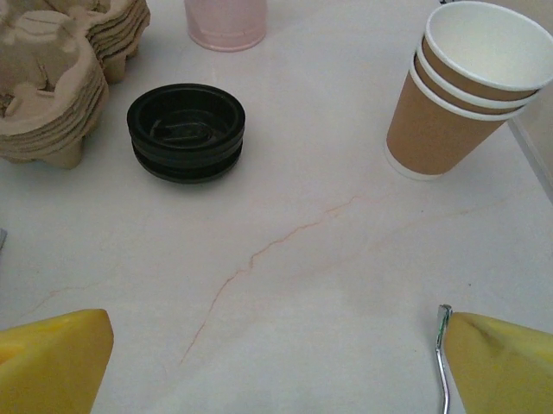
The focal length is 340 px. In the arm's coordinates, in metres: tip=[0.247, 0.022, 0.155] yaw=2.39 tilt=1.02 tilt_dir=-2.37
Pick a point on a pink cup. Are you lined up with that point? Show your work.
Pink cup: pixel (225, 21)
Going straight down, the gripper lands at: (260, 375)
Offset right in the picture ~ -0.048 m
Offset up in the picture ~ 0.324 m
Picture right, in the arm's axes = (cos(yaw), sin(yaw)) = (cos(2.39), sin(2.39)) = (-0.731, 0.683)
Picture up, in the arm's axes = (-sin(yaw), cos(yaw)) = (-0.683, -0.731)
Move = offset right * picture right + offset up * picture up = -0.048 * (-0.731, 0.683) + 0.324 * (-0.683, -0.731) = (-0.186, -0.270) m
Goal = tip + move = (0.247, 0.022) + (-0.186, -0.270) = (0.061, -0.248) m
Distance to move = sqrt((-0.186)**2 + (-0.270)**2) = 0.328 m
Lined up (within 0.02 m)? 0.328 >= 0.02, so no
